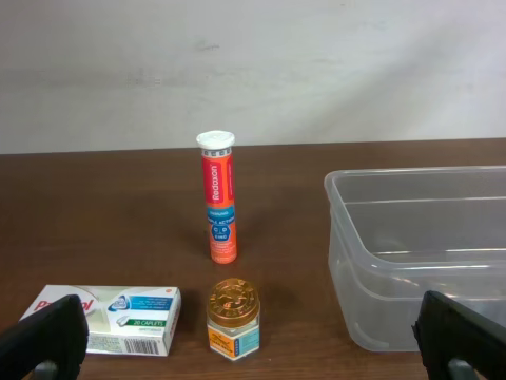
Query: how far ahead along the gripper direction is the small gold-lidded jar located at 234,316
Measure in cm. Just the number.
Result: 10.6
Query: In the gripper's frame, where vertically is the small gold-lidded jar located at 234,316 compared with the gripper's line of pointing? Measure in cm.
Result: 11.3 down
Query: How far left or right of the fingertips is the small gold-lidded jar located at 234,316? Measure in cm.
Result: 1.4 to the left
